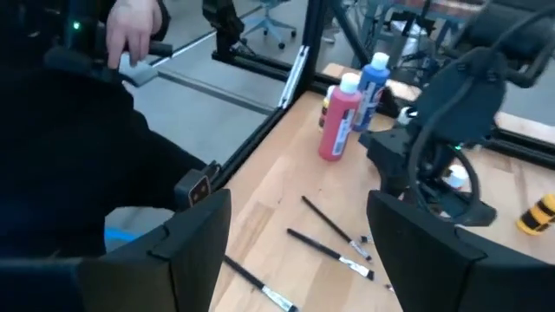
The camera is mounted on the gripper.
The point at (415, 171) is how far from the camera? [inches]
The point at (415, 171) sits about 11.4 inches away.
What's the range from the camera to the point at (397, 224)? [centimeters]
It's roughly 8.5 centimeters from the lens.
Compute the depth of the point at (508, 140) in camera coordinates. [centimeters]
Close to 61.6 centimeters.
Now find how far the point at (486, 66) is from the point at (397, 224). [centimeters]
Looks like 22.2 centimeters.
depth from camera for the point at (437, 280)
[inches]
2.7 inches or so.
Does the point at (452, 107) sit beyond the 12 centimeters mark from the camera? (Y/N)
Y
